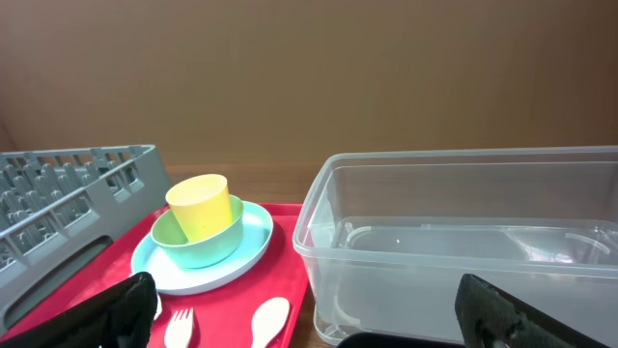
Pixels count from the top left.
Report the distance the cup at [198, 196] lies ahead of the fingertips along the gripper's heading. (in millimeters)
257
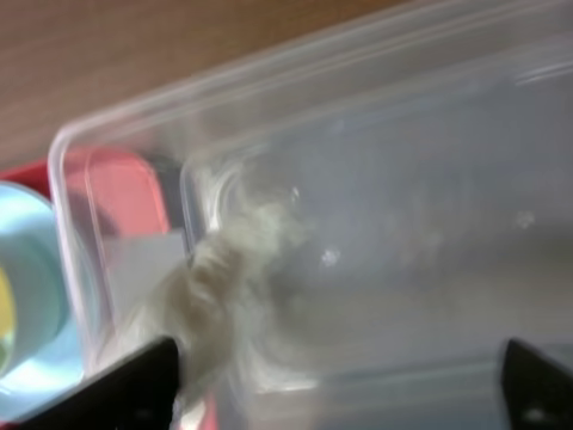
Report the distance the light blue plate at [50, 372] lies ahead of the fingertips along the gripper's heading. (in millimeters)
145
